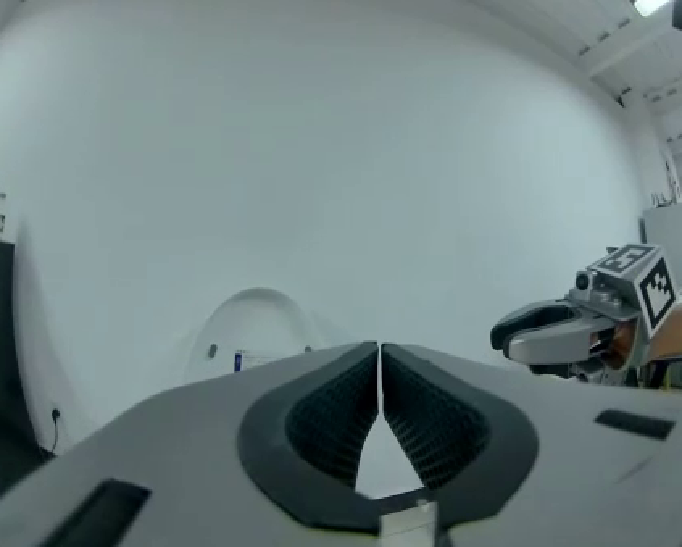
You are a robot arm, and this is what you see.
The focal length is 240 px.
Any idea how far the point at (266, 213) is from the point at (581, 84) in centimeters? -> 248.7 cm
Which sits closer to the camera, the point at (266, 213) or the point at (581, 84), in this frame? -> the point at (266, 213)
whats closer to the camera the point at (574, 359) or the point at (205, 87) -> the point at (574, 359)
